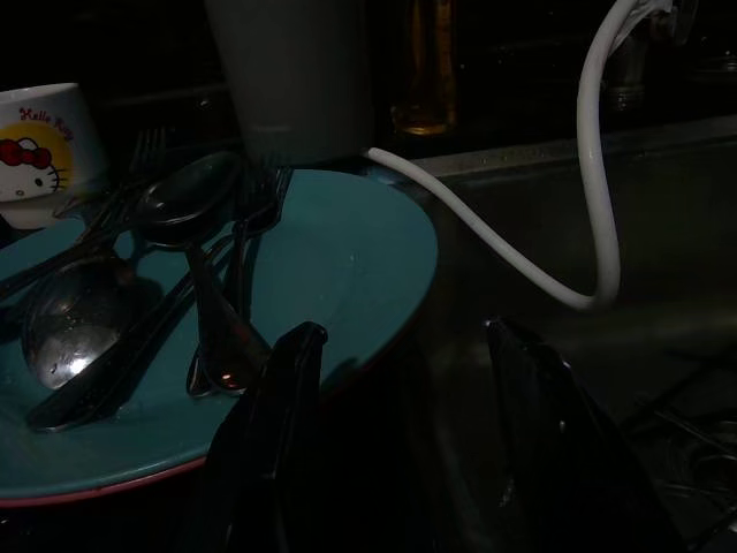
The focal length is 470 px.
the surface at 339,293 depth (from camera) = 19.8 centimeters.
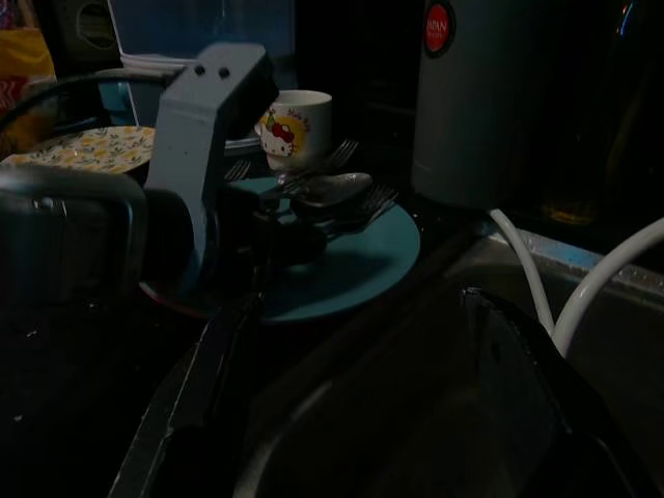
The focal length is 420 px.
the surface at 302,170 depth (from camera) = 44.5 centimeters.
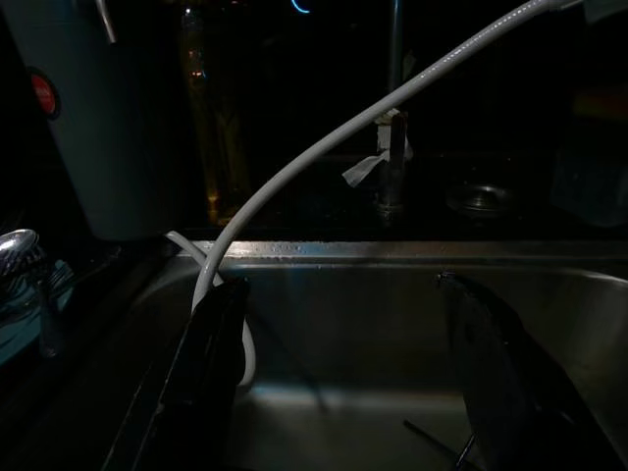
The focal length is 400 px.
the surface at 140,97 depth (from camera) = 38.6 centimeters.
